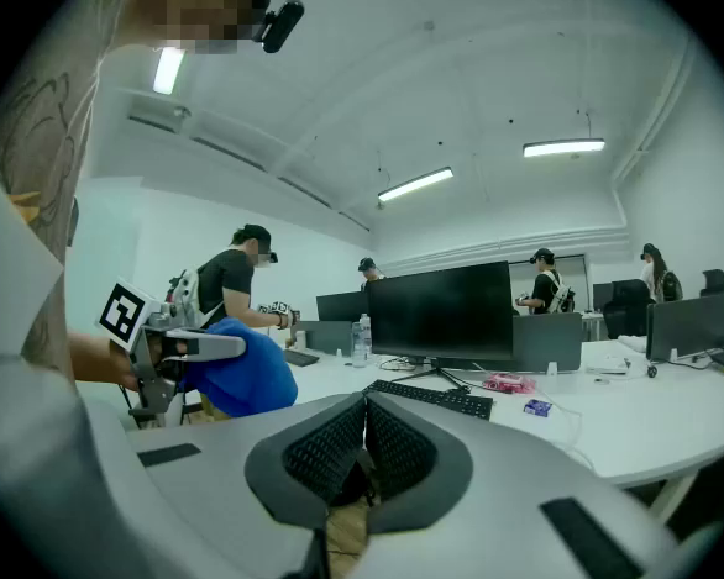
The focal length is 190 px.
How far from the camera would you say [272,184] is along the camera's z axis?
8.642ft

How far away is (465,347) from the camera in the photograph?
632 millimetres

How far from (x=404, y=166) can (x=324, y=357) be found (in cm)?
313.7

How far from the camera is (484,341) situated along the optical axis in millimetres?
587

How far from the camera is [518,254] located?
9.621 ft

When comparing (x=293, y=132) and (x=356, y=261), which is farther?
(x=356, y=261)

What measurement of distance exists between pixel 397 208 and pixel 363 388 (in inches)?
162.95

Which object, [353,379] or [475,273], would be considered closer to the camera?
[475,273]

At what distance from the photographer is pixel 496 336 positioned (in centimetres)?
56.3

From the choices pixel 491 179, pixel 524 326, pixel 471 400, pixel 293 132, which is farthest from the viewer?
pixel 491 179

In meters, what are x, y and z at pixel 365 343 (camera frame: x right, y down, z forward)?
(0.017, 0.312, 1.042)

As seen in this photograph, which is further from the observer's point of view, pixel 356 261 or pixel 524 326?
pixel 356 261

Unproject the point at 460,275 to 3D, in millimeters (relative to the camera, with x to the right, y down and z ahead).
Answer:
(368, -53, 651)

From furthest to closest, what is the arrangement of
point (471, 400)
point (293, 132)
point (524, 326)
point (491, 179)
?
point (491, 179) > point (293, 132) > point (524, 326) > point (471, 400)

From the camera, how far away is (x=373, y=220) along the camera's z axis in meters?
4.49

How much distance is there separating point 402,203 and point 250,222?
308.2cm

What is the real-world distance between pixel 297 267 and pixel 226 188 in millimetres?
1495

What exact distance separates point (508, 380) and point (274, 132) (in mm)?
3384

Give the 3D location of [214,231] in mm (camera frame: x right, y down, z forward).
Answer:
(-1740, -697, 1840)

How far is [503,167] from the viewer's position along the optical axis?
8.092 ft

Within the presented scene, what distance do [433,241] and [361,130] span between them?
8.061 feet

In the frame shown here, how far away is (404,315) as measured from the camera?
796 mm

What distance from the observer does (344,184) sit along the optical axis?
128.77 inches
